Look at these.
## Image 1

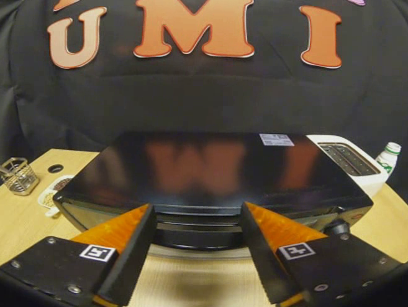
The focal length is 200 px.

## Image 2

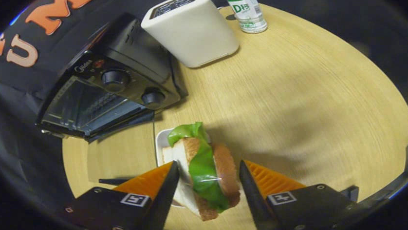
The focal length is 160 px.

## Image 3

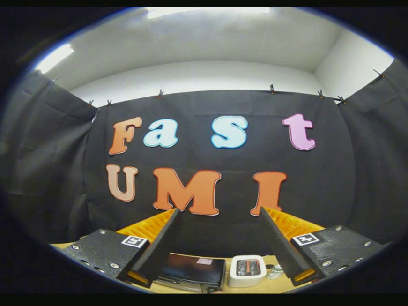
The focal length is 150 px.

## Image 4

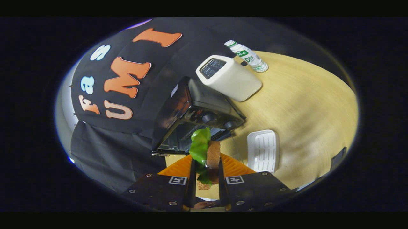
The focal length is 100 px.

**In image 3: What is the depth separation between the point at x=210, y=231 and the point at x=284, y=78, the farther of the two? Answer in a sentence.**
Subtracting the depth of the point at x=210, y=231 from that of the point at x=284, y=78 gives 114.2 cm.

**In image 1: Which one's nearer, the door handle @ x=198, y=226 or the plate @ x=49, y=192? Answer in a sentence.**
The door handle @ x=198, y=226 and the plate @ x=49, y=192 differ in depth, and the closer of them is the door handle.

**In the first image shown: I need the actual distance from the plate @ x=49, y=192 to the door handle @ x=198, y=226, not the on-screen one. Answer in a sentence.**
Measured in 3D, the distance from the plate @ x=49, y=192 to the door handle @ x=198, y=226 is 50.8 cm.

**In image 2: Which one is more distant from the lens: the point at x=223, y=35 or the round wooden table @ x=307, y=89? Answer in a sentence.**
Of the point at x=223, y=35 and the round wooden table @ x=307, y=89, the camera is farther from the point at x=223, y=35.

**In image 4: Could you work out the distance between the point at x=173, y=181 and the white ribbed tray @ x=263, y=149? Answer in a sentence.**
The actual distance between the point at x=173, y=181 and the white ribbed tray @ x=263, y=149 is close to 24.7 cm.

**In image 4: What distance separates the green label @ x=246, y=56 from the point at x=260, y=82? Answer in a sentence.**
The green label @ x=246, y=56 and the point at x=260, y=82 sit about 11.2 cm from each other.

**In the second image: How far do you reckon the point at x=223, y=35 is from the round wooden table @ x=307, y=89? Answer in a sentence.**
Measured in 3D, the distance from the point at x=223, y=35 to the round wooden table @ x=307, y=89 is 17.7 cm.

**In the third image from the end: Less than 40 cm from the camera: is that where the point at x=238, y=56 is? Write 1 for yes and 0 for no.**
1

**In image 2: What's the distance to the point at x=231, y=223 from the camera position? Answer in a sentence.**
The z-distance from the camera to the point at x=231, y=223 is 18.9 cm.

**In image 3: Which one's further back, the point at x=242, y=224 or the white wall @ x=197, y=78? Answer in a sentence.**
Of the point at x=242, y=224 and the white wall @ x=197, y=78, the one sitting further away is the white wall @ x=197, y=78.

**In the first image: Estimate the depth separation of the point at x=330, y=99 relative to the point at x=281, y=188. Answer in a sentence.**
Subtracting the depth of the point at x=281, y=188 from that of the point at x=330, y=99 gives 32.5 cm.

